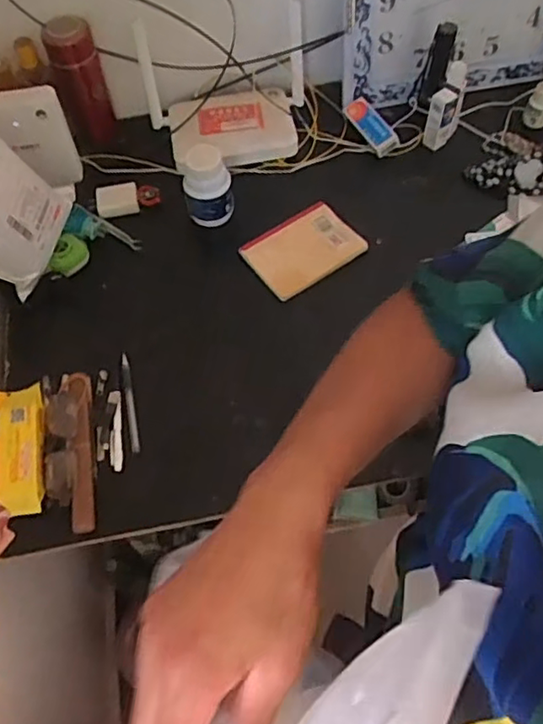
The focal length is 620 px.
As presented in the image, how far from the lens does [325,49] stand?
0.939m

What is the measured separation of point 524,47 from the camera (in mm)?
975

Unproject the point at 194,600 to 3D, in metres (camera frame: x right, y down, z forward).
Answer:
(-0.034, 0.103, 0.281)

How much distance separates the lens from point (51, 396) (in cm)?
72.9

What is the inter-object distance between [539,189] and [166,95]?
24.01 inches

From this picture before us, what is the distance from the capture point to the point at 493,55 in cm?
97.8

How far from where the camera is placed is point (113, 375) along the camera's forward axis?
2.531 feet

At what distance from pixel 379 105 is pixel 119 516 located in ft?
2.449

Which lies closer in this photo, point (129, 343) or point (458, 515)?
point (458, 515)

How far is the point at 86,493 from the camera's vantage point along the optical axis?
27.49 inches

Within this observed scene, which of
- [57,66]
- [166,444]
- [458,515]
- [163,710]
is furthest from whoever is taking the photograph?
[57,66]

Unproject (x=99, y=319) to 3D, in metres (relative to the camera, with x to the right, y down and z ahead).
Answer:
(-0.229, -0.057, 0.812)

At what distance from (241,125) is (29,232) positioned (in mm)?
370

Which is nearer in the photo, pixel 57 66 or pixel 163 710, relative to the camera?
pixel 163 710

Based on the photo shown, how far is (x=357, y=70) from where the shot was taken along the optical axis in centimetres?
94.3

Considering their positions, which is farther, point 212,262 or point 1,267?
point 212,262

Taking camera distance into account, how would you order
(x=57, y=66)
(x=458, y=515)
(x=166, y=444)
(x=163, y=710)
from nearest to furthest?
(x=163, y=710), (x=458, y=515), (x=166, y=444), (x=57, y=66)

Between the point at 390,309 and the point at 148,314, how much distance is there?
485 mm

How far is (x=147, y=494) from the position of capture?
28.11 inches

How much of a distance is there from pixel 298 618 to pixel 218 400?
1.573 ft

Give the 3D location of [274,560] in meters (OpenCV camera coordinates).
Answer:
(0.001, 0.088, 0.287)

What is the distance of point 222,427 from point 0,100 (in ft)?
1.680

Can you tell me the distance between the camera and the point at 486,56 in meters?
0.980
